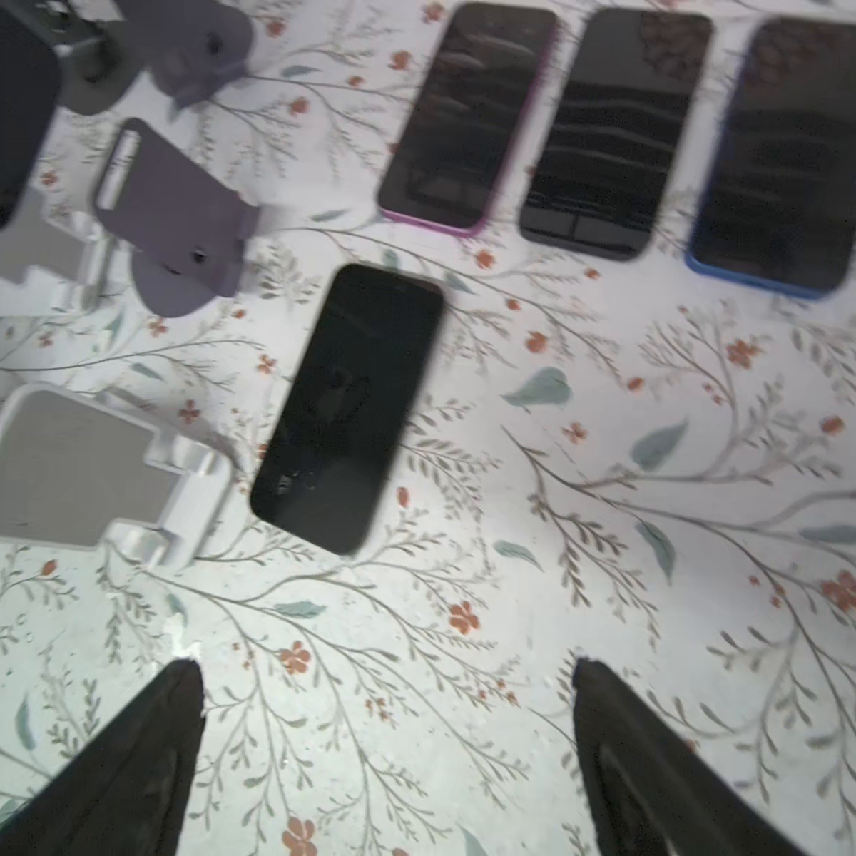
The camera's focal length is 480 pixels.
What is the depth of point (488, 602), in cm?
23.2
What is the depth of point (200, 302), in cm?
30.8
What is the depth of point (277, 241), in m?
0.308
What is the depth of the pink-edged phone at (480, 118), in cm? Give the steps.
Physical size ≈ 6.6 cm
Opposite edges: (419, 95), (516, 132)
Apparent size = √((516 − 419)² + (132 − 95)²) = 104 px
Distance from the camera = focal length × physical size ÷ apparent size = 480 × 6.6 ÷ 104 = 30.5 cm
